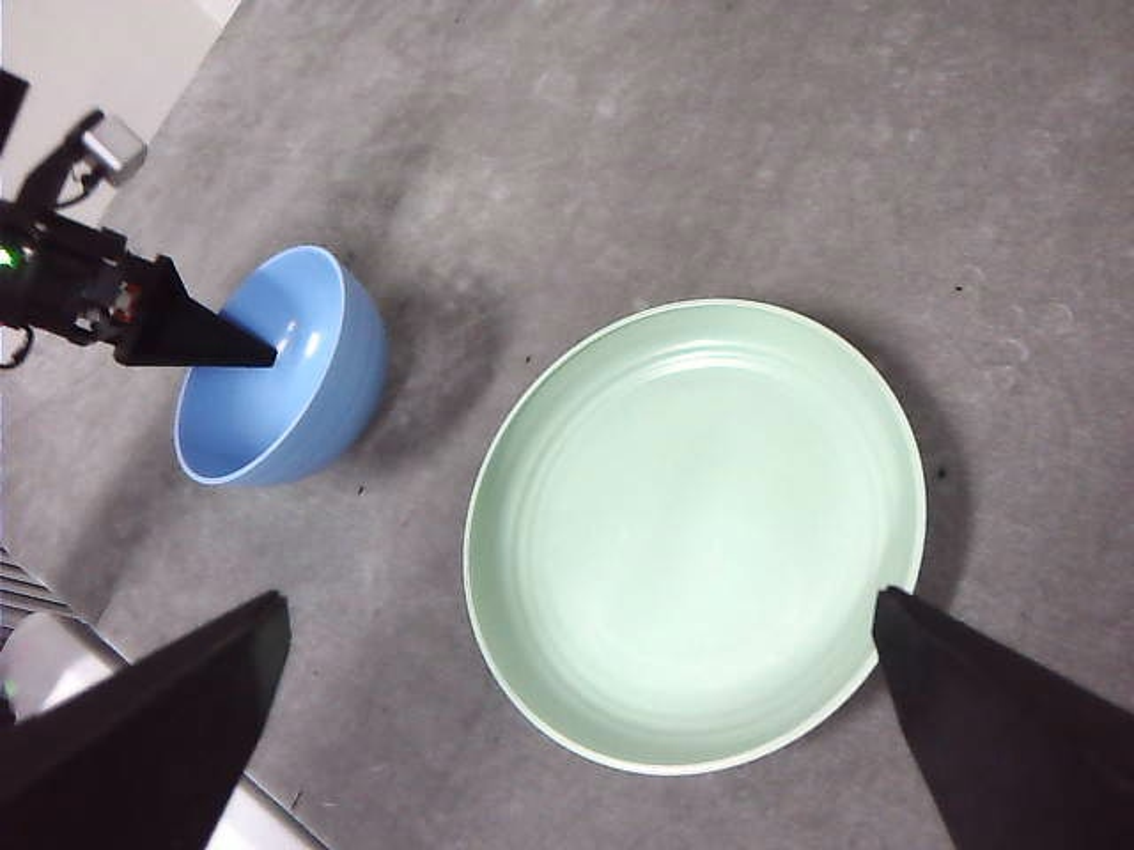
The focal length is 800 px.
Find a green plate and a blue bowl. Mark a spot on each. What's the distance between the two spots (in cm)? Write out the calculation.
Green plate: pixel (691, 530), depth ≈ 34.5 cm
Blue bowl: pixel (293, 374), depth ≈ 48.6 cm
Gap in the image plane ≈ 23.5 cm
Depth gap = 48.6 - 34.5 = 14.1 cm
Straight-line distance = √(gap in the image plane² + depth gap²) = √(23.5² + 14.1²) = 27.4 cm
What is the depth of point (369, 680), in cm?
39.8
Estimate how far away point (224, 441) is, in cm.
45.6
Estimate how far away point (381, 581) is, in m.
0.419
